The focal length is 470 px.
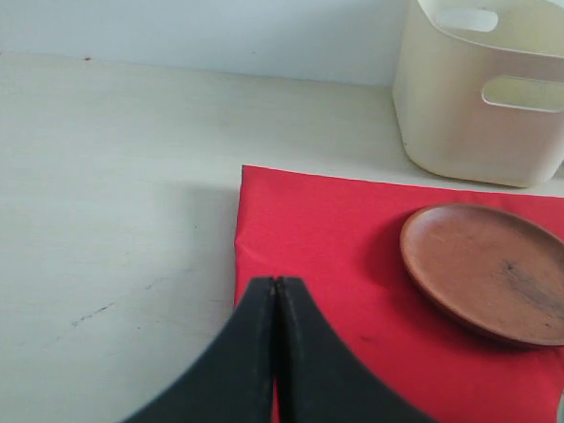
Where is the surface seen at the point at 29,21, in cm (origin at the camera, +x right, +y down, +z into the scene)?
(-33.0, -24.8, 60.0)

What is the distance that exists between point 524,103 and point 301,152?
218 millimetres

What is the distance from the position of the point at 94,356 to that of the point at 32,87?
0.398 m

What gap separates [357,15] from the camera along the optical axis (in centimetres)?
59.0

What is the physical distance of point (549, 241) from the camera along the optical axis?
0.379 metres

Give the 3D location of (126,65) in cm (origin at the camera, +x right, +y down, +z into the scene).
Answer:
(-21.3, -20.0, 62.9)

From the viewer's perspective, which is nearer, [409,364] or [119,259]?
[409,364]

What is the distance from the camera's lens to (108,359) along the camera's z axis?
29.1 centimetres

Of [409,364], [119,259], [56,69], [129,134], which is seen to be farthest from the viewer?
[56,69]

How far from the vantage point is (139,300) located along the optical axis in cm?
32.7

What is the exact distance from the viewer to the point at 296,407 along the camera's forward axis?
67mm

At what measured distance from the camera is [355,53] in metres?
0.621

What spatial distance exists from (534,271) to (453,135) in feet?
0.489

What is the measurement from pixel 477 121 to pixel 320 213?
174 millimetres

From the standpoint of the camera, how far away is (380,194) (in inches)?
16.61

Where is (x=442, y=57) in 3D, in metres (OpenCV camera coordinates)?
(0.146, -0.140, 0.425)

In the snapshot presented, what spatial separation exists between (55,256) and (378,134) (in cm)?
36.3

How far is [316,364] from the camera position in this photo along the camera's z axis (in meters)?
0.079

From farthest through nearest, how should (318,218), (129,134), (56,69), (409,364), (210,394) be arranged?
(56,69) > (129,134) > (318,218) > (409,364) > (210,394)

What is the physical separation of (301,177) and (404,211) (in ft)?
0.315

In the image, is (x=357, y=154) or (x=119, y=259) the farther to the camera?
(x=357, y=154)

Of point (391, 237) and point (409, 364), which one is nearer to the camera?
point (409, 364)

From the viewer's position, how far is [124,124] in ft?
1.671
